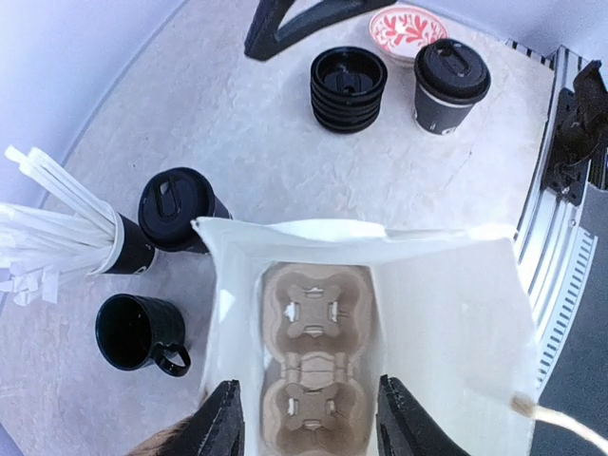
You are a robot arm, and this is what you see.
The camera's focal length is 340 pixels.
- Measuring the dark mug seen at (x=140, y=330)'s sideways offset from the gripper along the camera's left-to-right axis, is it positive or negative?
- negative
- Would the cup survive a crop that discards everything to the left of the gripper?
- no
